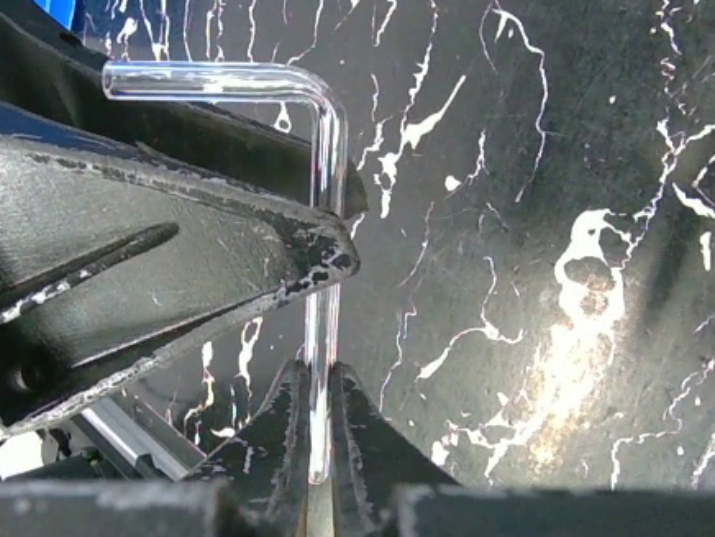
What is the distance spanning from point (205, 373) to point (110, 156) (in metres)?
0.268

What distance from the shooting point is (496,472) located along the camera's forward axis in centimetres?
24.5

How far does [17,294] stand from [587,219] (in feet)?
0.561

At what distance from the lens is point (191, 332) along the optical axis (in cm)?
12.7

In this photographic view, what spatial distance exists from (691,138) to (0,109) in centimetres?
18.0

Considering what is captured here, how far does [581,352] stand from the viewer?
220mm

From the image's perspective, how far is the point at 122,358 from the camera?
0.129 metres

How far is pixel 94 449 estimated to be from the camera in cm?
45.2

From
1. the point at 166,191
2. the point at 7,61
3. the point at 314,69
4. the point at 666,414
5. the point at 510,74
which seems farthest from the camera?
the point at 314,69

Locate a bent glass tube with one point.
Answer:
(217, 82)

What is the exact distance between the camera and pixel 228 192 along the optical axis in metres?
0.118

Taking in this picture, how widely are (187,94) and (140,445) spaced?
1.163ft

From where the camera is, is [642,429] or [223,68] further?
[642,429]

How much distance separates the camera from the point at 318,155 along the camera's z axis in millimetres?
137

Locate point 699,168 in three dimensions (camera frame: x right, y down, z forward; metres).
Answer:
(0.100, -0.029, 0.192)

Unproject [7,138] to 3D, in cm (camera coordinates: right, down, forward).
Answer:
(-5.9, -2.2, 10.7)

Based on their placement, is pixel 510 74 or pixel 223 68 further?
pixel 510 74

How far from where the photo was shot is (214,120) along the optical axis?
0.490 ft
